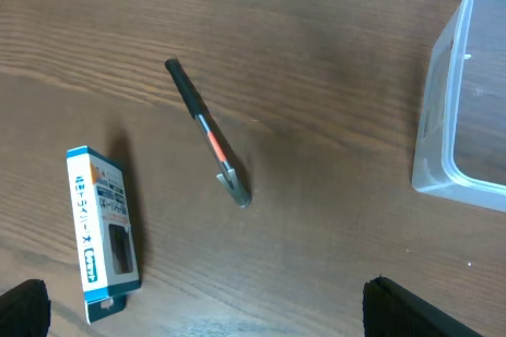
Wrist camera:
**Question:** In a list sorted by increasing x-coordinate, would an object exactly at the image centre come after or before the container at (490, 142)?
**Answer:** Before

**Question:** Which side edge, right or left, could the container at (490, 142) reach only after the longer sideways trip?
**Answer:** Left

